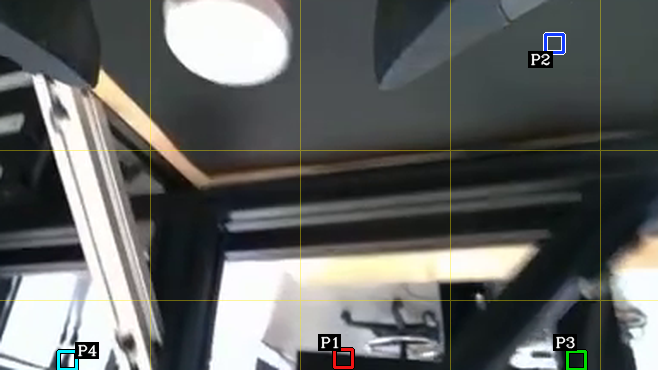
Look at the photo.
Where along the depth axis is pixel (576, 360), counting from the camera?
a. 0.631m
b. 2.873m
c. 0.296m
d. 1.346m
a. 0.631m
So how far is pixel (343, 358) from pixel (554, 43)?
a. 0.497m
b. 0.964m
a. 0.497m
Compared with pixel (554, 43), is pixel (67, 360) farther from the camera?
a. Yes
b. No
a. Yes
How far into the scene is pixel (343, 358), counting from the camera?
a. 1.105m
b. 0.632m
b. 0.632m
